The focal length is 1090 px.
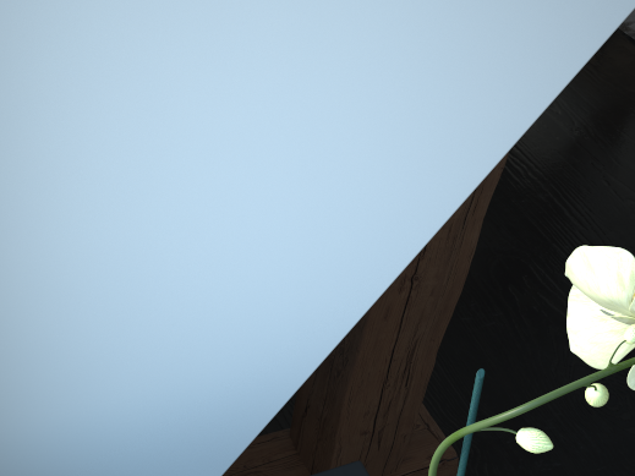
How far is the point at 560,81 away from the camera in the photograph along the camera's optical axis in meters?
0.68

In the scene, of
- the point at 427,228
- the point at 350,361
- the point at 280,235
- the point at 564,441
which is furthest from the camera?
the point at 564,441

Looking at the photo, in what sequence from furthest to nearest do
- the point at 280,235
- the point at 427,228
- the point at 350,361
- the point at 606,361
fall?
the point at 350,361, the point at 427,228, the point at 280,235, the point at 606,361

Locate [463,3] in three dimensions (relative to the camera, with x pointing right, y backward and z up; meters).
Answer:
(0.08, -0.61, 0.13)

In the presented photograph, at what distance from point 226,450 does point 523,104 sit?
1.02 ft

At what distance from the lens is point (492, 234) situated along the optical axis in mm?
2616

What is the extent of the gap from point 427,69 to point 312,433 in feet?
4.00

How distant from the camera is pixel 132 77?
555 millimetres

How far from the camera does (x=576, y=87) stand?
126 inches

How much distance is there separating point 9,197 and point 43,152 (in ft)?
0.10

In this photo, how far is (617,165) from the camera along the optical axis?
288cm

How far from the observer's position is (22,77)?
20.9 inches

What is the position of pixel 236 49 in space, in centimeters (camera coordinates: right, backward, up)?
(-4, -57, 10)

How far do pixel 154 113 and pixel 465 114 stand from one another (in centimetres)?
20

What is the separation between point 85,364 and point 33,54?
0.68ft

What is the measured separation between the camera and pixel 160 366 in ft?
2.23

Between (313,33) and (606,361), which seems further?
(313,33)

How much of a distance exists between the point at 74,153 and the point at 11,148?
0.03 m

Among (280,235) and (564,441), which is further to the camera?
(564,441)

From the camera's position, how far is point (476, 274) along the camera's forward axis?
8.18 feet

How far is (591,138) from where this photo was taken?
2.98m

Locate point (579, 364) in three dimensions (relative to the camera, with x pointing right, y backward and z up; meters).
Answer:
(0.55, -2.27, -0.27)

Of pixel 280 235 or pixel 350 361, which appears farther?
pixel 350 361
